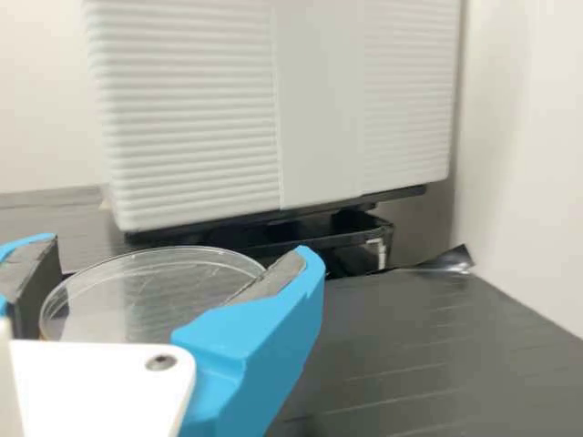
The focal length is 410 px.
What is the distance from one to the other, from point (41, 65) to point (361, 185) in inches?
30.86

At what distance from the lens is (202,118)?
0.984ft

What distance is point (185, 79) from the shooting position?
289 mm

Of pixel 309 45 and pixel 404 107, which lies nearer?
pixel 309 45

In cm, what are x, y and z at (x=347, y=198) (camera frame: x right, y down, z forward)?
(5.1, -1.7, 37.2)

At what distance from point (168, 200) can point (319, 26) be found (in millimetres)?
175

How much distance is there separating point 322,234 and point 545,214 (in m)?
0.197

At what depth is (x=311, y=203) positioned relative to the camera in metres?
0.353

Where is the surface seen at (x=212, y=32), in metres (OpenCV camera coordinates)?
(-0.055, -0.130, 0.289)

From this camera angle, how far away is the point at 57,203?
683 millimetres

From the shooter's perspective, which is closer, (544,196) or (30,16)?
(544,196)

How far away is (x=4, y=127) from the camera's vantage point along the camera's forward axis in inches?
33.26

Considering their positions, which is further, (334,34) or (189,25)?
(334,34)

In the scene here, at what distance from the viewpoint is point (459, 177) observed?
0.428m

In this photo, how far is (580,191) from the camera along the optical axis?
32.5 centimetres

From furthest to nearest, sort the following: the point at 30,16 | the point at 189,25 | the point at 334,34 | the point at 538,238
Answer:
the point at 30,16 > the point at 538,238 > the point at 334,34 > the point at 189,25

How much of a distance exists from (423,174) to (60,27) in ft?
2.629

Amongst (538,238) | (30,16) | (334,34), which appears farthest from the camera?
(30,16)

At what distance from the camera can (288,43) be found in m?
0.310

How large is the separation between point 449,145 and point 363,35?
0.448 ft

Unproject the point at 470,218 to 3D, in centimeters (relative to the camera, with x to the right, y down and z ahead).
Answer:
(18.5, 0.1, 42.5)

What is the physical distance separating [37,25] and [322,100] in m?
0.764

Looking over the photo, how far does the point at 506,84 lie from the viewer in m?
0.366
